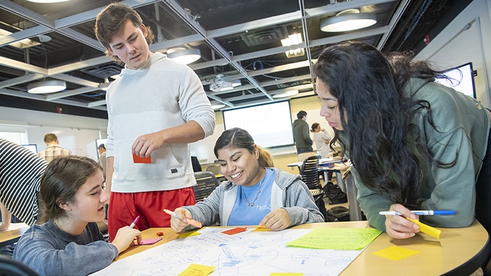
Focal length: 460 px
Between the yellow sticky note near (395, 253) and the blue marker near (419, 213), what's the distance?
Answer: 4.7 inches
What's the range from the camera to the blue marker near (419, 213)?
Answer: 36.8 inches
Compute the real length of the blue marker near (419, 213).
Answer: 6.1 inches
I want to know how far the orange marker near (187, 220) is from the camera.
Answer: 47.4 inches
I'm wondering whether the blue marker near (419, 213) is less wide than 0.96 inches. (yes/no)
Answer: yes
